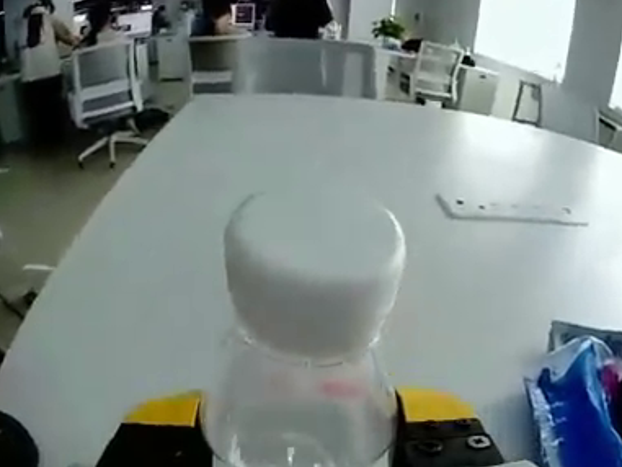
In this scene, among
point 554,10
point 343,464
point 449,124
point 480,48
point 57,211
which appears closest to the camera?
point 343,464

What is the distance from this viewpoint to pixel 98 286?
26.6 cm

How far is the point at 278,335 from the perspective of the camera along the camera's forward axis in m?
0.061

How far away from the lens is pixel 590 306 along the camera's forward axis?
0.281 m

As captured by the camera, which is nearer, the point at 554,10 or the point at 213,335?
the point at 213,335

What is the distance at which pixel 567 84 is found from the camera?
88.09 inches

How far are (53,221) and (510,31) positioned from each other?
14.665 ft

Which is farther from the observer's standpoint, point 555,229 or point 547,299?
point 555,229

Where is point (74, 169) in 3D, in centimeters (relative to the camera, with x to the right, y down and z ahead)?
(-177.1, -49.8, 212.2)

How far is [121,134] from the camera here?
2277 millimetres

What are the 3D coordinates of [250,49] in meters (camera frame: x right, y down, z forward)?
(-0.168, -0.523, 0.873)

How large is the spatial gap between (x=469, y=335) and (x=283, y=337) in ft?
0.799

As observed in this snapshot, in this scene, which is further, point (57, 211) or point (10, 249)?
point (57, 211)

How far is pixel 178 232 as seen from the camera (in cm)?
34.2

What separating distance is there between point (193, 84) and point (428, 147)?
1999mm

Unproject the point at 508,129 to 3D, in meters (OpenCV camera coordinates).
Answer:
(0.568, -0.300, 0.844)

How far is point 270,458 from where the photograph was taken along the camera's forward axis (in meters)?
0.078

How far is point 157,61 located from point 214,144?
186.37 inches

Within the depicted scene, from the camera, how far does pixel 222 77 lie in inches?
80.98

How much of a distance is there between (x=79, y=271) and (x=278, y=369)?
30.2 cm

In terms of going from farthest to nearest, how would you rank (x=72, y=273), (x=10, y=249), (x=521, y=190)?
(x=10, y=249)
(x=521, y=190)
(x=72, y=273)

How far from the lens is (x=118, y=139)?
2228 mm

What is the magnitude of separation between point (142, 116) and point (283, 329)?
3.190m
